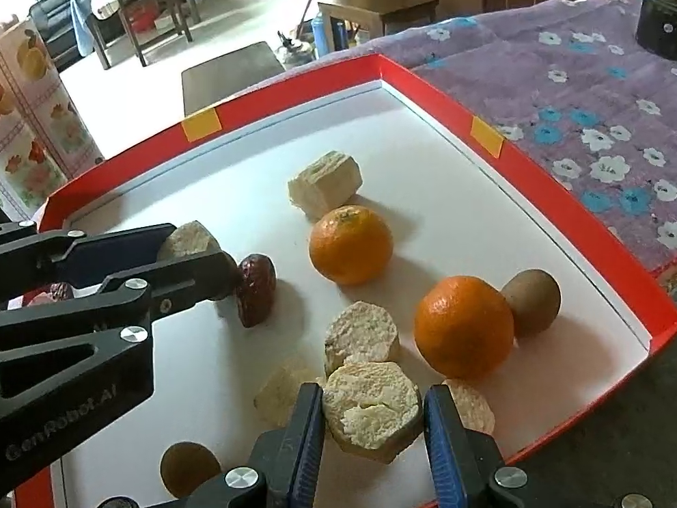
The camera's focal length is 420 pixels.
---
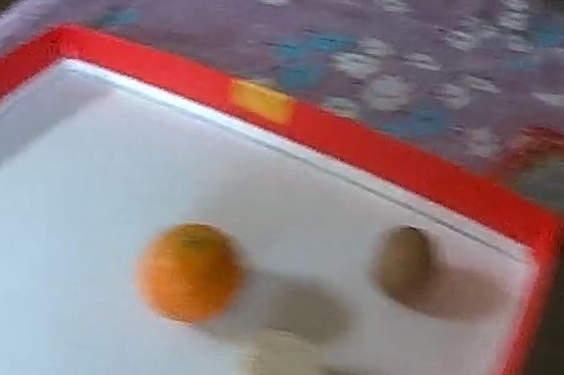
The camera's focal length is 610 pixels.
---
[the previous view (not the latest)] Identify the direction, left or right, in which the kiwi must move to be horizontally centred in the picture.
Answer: right
